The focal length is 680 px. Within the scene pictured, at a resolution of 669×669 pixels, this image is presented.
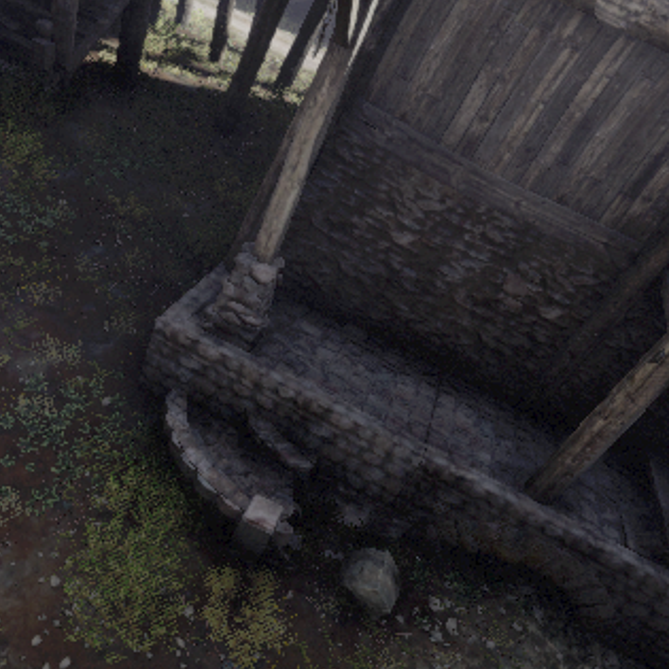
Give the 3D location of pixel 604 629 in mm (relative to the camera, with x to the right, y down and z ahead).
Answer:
(3725, 4136, 9328)

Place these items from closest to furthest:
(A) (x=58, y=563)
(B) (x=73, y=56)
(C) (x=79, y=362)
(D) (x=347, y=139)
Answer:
(A) (x=58, y=563) < (C) (x=79, y=362) < (D) (x=347, y=139) < (B) (x=73, y=56)

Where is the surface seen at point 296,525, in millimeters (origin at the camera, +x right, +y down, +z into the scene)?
(-531, 2610, 8923)

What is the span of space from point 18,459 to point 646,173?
886 cm

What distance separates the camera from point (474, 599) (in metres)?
9.07

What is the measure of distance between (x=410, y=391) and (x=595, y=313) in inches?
114

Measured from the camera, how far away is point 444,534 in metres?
9.30

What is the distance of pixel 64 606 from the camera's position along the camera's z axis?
7048 mm

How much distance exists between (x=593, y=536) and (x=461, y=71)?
6288 millimetres

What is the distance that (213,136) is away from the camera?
1516 cm

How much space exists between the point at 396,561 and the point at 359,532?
63 centimetres

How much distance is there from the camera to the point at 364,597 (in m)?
8.27

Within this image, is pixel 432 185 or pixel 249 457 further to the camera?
pixel 432 185

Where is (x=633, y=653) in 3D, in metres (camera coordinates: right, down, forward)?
(4.16, 4.49, 9.38)

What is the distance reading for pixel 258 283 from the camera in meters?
8.94

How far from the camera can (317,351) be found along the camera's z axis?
1020 centimetres

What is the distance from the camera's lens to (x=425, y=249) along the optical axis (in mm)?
10436

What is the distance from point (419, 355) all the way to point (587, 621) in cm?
464

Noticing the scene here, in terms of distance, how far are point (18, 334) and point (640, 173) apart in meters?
8.72

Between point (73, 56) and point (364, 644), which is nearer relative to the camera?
point (364, 644)

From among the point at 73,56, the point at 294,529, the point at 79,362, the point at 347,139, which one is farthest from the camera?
the point at 73,56

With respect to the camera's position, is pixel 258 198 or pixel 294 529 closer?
pixel 294 529

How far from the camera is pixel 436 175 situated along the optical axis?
32.5ft
